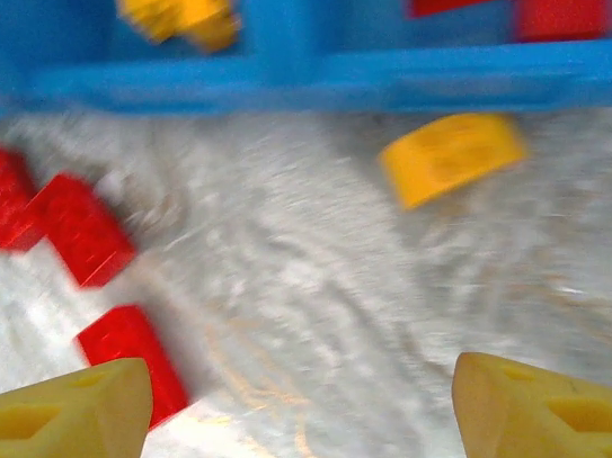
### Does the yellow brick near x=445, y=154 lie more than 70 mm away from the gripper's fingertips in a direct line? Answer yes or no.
yes

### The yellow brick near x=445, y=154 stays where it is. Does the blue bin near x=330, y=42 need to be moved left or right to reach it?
right

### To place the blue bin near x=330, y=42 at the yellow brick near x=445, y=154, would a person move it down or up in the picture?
down

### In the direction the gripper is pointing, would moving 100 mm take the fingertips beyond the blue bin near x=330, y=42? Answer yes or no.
no

